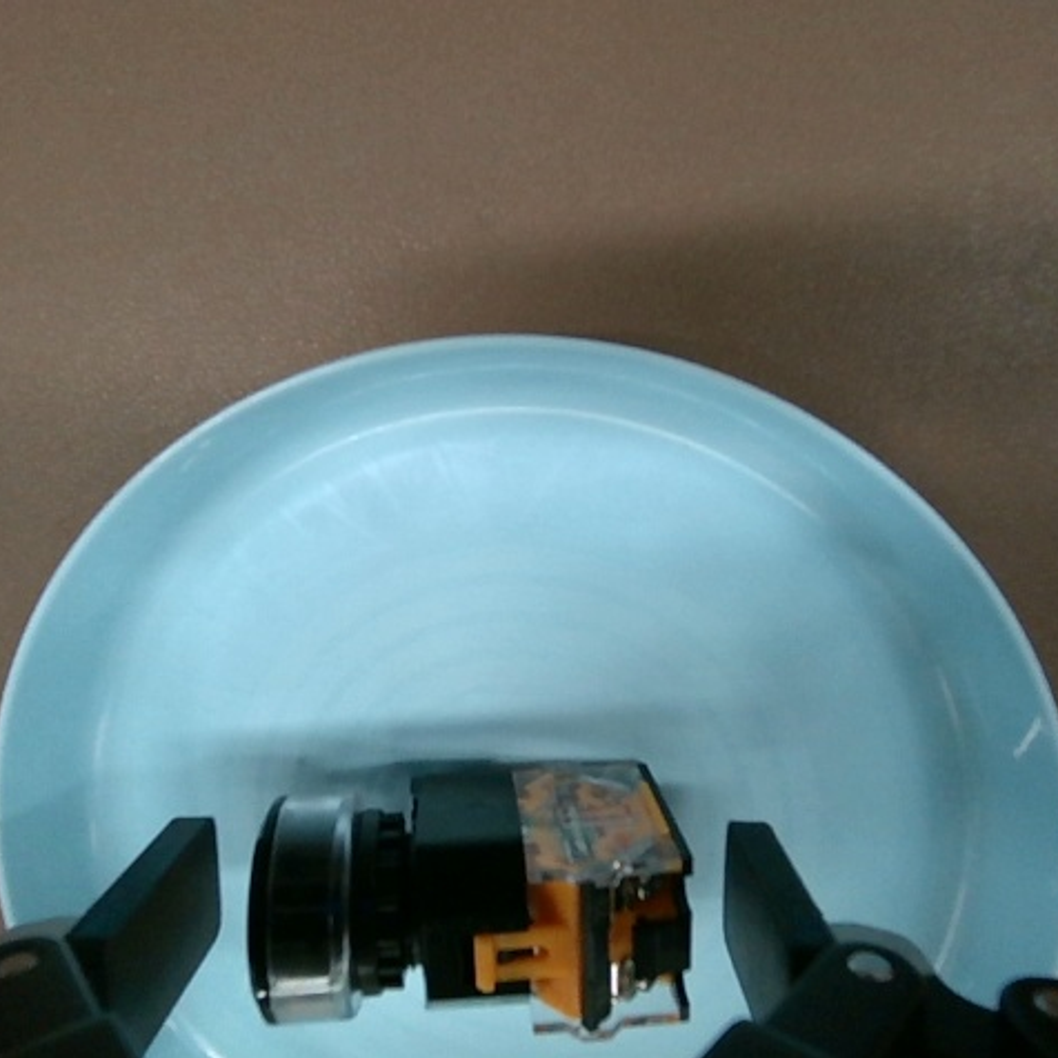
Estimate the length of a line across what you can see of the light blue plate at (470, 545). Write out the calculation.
Physical size: about 17.2 cm
Opposite edges: (3, 702), (1052, 702)
Apparent size = 1052 - 3 = 1049 px
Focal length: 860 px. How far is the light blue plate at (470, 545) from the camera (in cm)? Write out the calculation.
Depth = focal length * physical size / apparent size = 860 * 17.2 / 1049 = 14.1 cm
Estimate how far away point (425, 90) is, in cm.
13.9
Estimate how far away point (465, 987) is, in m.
0.130
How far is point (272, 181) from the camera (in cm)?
14.4
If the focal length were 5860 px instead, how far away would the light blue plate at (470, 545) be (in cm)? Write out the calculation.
Depth = focal length * physical size / apparent size = 5860 * 17.2 / 1049 = 96.1 cm
